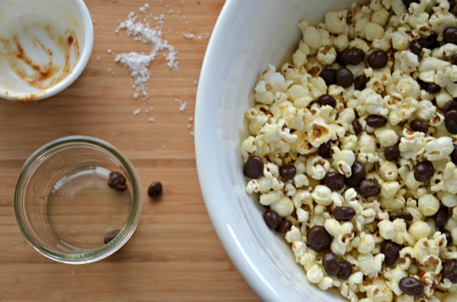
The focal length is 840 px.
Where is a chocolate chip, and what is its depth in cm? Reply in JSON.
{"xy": [318, 238], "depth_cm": 45.4}
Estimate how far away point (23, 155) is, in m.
0.512
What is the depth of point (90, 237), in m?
0.519
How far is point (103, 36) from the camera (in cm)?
51.6
